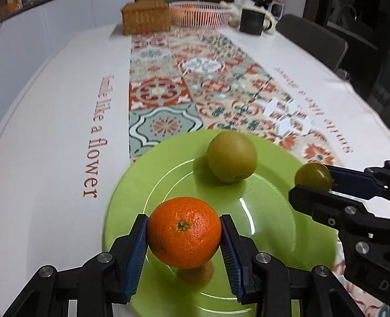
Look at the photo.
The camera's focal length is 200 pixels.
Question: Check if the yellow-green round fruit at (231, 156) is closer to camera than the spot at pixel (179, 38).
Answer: Yes.

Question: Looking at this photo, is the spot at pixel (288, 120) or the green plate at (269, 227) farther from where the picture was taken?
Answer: The spot at pixel (288, 120).

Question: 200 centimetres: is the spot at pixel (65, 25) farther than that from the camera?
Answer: No.

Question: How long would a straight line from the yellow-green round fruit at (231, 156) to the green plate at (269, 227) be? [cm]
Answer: 7.8 centimetres.

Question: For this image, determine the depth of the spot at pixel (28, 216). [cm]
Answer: 16.8 centimetres.

